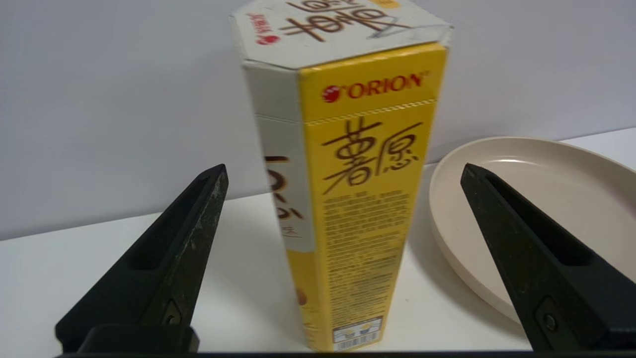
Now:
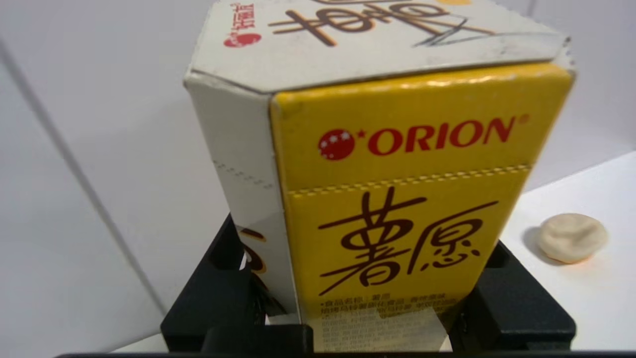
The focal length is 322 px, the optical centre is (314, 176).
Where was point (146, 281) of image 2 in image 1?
hidden
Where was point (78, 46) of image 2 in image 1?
out of view
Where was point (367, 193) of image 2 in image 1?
moved
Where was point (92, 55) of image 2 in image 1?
out of view
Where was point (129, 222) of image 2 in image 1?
hidden
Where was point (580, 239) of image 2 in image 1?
out of view
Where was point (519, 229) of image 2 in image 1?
out of view
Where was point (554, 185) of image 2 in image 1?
out of view
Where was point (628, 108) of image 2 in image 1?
out of view
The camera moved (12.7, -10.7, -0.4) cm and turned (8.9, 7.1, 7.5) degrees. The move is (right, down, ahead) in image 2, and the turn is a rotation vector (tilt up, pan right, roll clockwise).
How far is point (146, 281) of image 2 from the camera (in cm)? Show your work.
In image 1: hidden, so can't triangulate
Estimated depth ≈ 30.4 cm
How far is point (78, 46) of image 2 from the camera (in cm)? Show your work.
In image 1: out of view, so can't triangulate
Estimated depth ≈ 18.7 cm
